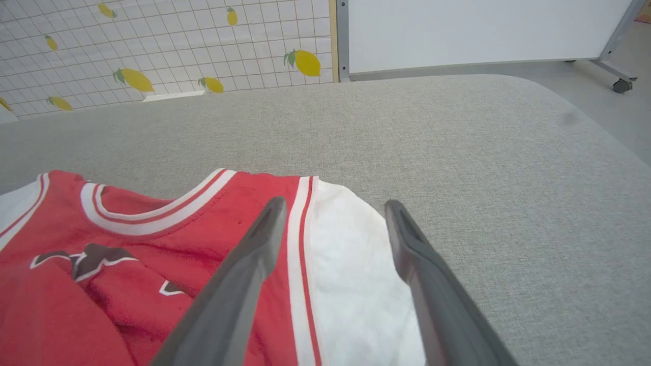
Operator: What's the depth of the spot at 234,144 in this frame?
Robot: 0.285 metres
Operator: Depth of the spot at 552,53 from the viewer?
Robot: 1.028 metres
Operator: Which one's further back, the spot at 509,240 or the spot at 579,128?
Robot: The spot at 579,128
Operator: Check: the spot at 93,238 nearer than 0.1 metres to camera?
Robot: No
